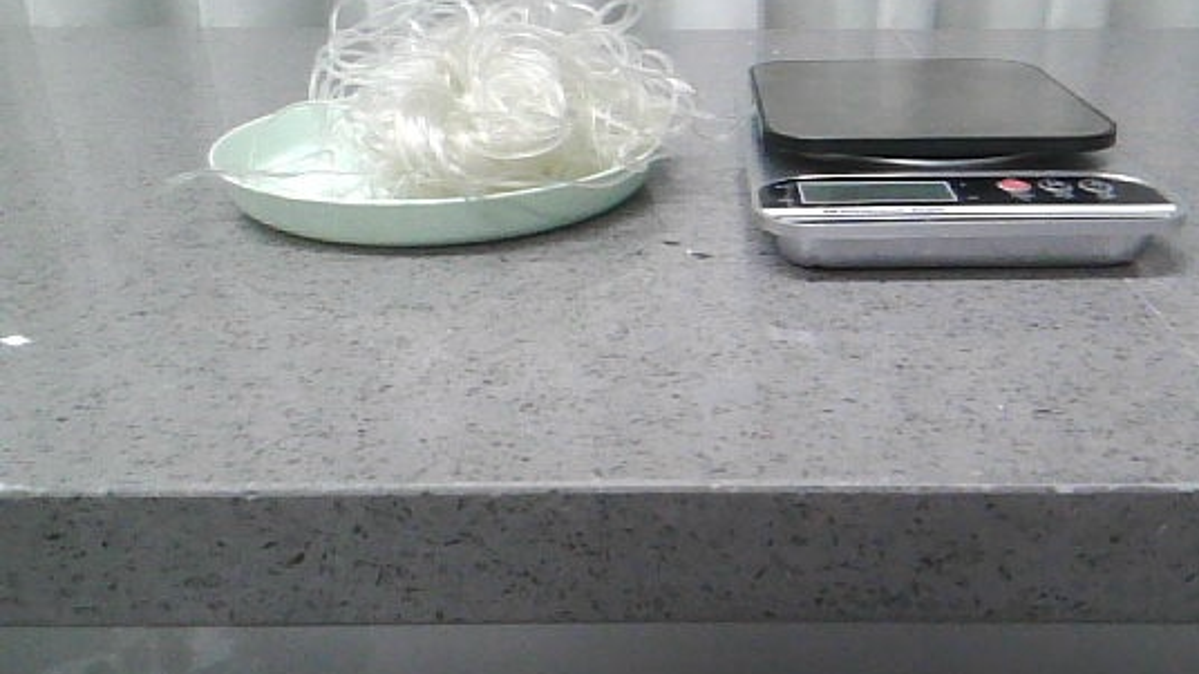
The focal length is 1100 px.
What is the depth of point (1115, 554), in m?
0.264
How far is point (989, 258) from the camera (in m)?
0.370
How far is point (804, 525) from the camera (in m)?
0.261
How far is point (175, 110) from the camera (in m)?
0.940
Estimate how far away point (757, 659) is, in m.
0.299
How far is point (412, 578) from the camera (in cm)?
26.7
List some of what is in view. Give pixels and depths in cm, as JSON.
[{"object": "white vermicelli noodle bundle", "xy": [544, 79], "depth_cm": 39.6}, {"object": "black silver kitchen scale", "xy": [860, 164], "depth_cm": 42.2}]
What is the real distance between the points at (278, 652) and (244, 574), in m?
0.041
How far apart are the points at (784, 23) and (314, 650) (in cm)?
72.5
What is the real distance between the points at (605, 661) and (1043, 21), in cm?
70.8
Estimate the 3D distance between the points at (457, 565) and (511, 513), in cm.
2.0
